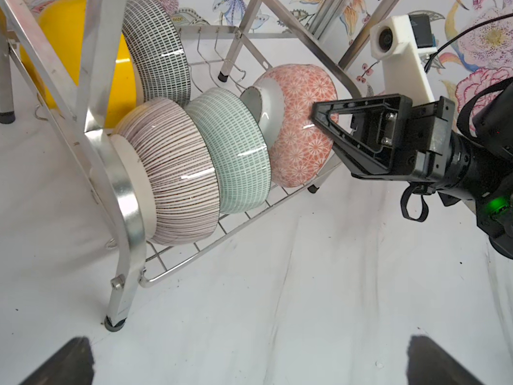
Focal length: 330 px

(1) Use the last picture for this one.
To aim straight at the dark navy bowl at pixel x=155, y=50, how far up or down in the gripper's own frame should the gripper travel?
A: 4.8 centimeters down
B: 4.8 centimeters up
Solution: B
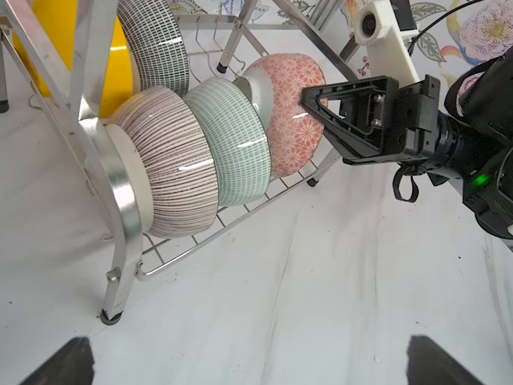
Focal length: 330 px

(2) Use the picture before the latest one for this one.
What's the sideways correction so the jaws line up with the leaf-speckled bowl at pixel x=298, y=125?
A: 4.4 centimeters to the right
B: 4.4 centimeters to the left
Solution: A
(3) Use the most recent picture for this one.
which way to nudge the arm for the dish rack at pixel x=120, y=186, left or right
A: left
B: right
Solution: A
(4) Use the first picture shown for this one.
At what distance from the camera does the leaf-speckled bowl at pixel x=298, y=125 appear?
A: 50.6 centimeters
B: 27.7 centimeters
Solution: B
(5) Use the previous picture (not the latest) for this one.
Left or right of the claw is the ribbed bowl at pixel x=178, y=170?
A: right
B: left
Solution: B
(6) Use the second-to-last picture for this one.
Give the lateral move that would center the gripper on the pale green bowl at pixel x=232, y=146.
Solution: 1.1 centimeters to the left
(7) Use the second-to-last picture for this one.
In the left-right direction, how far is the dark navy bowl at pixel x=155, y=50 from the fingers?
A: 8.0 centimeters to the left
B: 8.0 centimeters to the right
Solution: A
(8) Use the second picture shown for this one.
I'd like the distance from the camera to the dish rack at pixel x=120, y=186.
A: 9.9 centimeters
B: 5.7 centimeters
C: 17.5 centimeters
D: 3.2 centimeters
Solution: C
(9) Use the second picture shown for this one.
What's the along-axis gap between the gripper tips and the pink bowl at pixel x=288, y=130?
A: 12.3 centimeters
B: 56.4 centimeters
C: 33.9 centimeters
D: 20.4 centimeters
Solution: D
